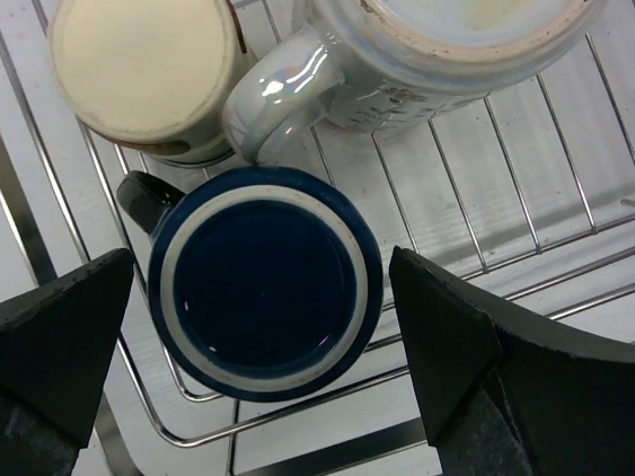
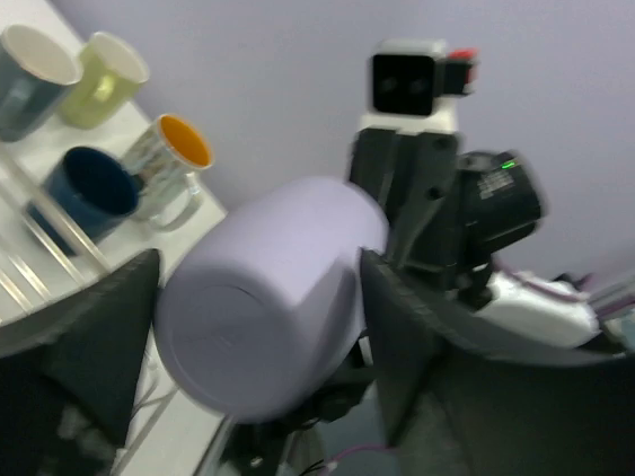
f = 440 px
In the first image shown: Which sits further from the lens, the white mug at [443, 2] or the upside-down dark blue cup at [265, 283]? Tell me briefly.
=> The upside-down dark blue cup is farther.
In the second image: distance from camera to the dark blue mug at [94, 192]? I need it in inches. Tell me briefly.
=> 19.5 in or so.
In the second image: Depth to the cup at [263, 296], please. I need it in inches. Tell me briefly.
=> Estimated at 5.0 in.
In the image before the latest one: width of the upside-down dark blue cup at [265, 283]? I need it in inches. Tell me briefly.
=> I'd say 3.1 in.
